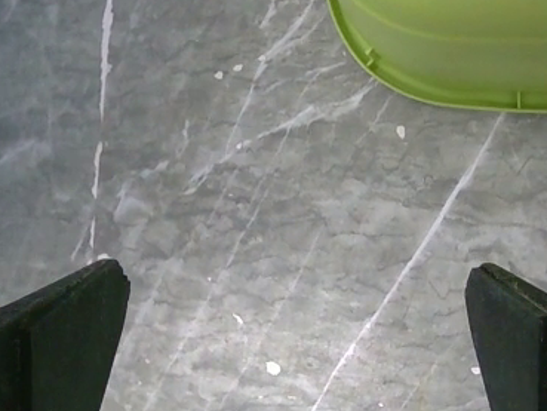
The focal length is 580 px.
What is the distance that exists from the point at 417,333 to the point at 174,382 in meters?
0.137

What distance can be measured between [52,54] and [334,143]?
170 millimetres

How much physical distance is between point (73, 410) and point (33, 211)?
0.251 m

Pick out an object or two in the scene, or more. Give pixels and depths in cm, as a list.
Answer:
- grey table (279, 223): 27.9 cm

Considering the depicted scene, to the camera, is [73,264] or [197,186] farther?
[73,264]

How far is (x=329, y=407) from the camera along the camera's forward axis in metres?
0.278

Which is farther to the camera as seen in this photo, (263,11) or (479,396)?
(263,11)

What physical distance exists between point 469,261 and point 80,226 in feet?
0.688

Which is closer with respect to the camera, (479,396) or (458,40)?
(458,40)

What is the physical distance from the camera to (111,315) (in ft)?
0.460

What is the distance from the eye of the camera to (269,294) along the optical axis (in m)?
0.285

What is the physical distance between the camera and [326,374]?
0.277 meters

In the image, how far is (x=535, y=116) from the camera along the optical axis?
225mm

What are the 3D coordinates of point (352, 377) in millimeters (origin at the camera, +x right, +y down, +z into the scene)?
(37, 81, 272)

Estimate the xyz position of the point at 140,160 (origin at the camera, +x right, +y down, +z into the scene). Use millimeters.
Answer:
(-69, -23, 309)

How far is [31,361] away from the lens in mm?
99

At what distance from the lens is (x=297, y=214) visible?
27.4 centimetres

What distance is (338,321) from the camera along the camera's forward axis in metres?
0.271
